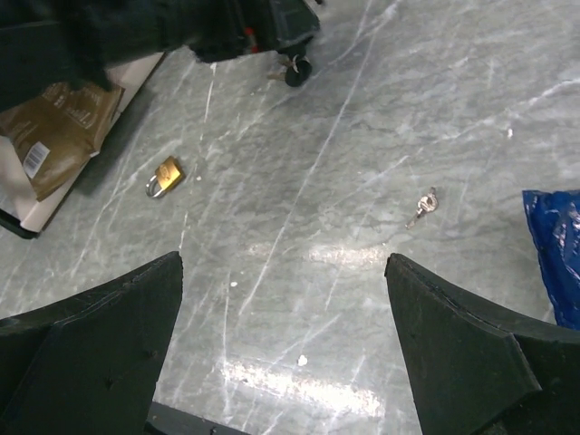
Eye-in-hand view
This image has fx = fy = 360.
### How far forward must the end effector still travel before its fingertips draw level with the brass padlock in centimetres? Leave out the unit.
24

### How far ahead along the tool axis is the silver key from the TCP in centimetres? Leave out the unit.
12

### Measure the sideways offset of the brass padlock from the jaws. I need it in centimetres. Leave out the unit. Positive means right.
-16

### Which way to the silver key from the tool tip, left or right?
right

